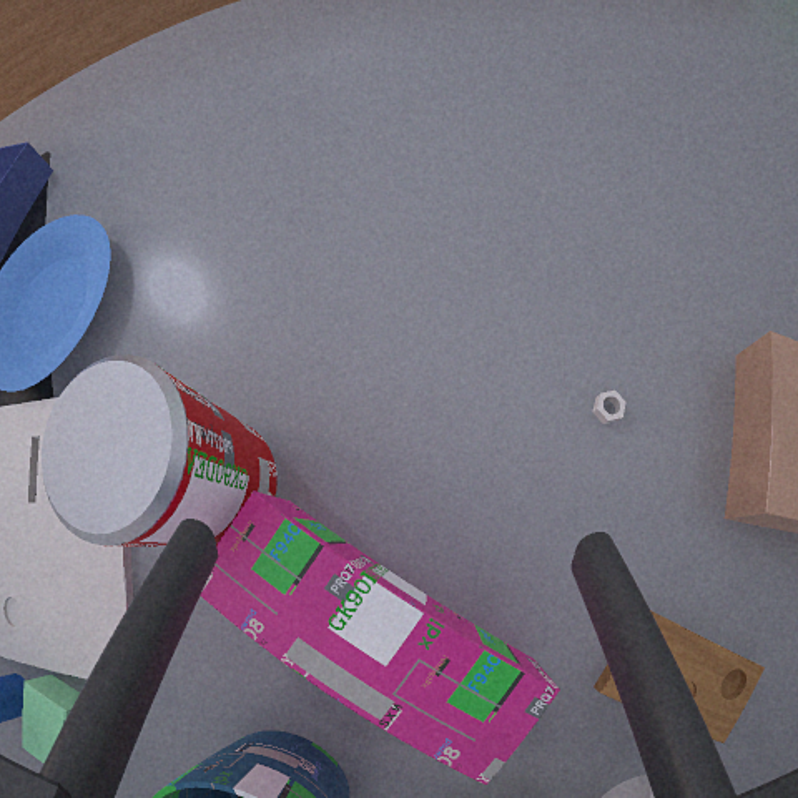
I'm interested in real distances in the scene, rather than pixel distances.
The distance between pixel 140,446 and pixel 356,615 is 106 mm.
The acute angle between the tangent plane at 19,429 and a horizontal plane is 0 degrees.
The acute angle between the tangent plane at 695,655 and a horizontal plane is 0 degrees.
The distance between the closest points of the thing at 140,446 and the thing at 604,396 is 178 mm.
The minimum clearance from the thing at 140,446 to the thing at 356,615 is 4 mm.
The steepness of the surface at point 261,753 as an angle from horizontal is 85 degrees.
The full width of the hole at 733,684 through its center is 19 mm.
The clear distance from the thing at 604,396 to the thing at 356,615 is 130 mm.
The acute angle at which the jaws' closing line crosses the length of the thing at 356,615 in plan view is 32 degrees.
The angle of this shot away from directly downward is 17 degrees.
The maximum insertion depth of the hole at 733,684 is 7 mm.
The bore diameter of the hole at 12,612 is 22 mm.
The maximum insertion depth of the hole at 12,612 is 3 mm.
